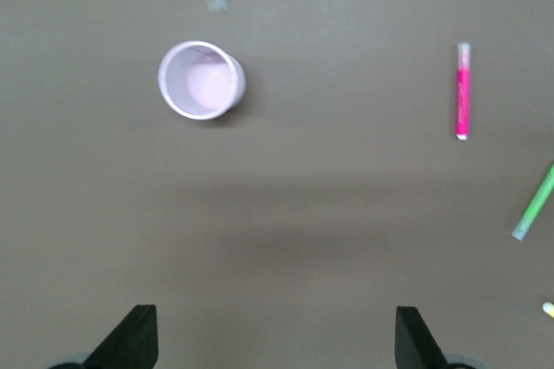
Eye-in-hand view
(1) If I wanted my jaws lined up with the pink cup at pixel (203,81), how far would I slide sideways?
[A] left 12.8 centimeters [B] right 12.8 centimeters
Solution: A
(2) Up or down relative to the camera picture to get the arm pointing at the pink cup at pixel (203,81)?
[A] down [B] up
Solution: B
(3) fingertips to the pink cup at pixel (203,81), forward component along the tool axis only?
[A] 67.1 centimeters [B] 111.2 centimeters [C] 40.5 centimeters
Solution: C
